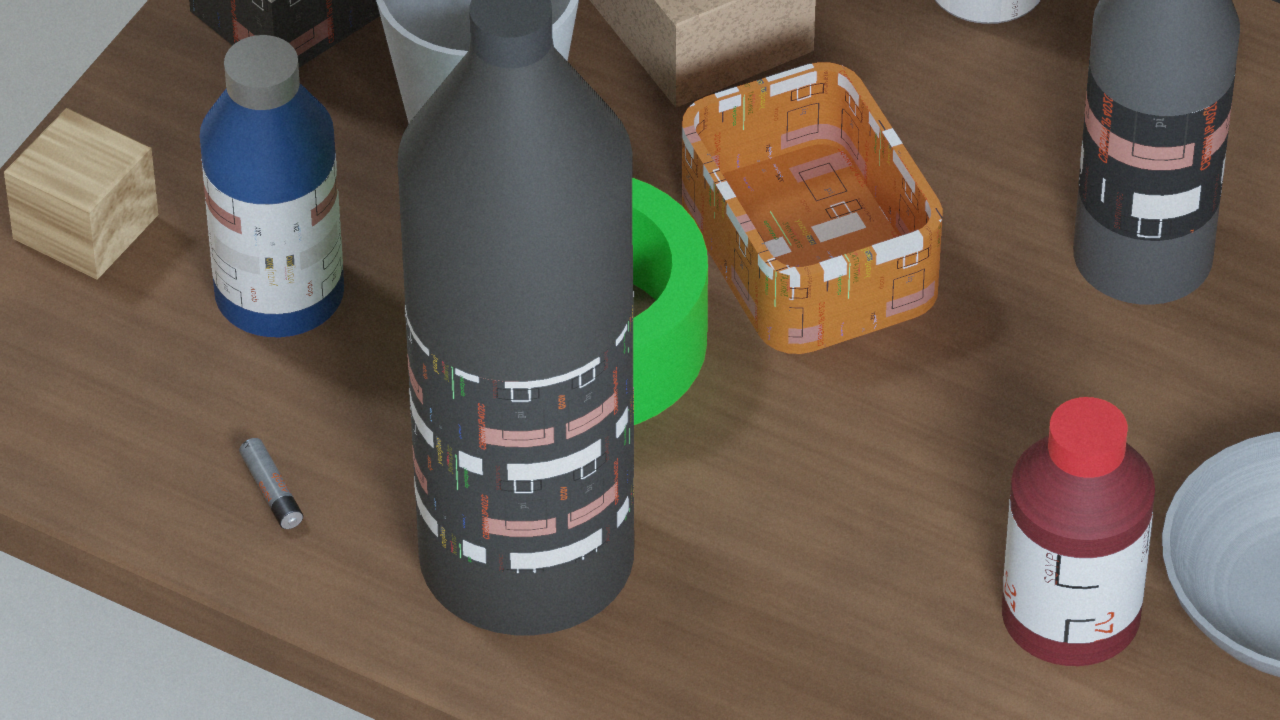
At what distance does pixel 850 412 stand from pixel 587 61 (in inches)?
9.19

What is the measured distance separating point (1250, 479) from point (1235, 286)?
125mm

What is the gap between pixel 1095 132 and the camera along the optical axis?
2180mm

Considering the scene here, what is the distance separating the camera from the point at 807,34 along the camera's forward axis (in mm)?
2324

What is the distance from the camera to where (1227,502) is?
2142 millimetres

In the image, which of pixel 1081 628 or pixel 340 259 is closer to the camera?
pixel 1081 628

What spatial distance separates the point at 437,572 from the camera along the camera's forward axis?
211.6 cm

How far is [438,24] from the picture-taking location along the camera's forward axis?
7.517ft

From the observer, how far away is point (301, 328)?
7.294 ft

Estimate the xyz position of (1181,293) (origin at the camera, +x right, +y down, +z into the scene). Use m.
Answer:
(0.230, -0.028, 2.235)

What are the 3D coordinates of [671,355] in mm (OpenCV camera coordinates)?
(13, -2, 2175)

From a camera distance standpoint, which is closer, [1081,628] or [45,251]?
[1081,628]

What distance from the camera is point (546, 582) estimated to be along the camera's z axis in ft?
6.870

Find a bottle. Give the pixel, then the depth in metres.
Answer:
(271, 195), 2.159 metres

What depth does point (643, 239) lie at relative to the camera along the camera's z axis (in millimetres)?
2217

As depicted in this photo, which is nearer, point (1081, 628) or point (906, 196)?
point (1081, 628)

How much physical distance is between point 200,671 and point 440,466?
105.5 centimetres

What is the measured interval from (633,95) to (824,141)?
0.294ft
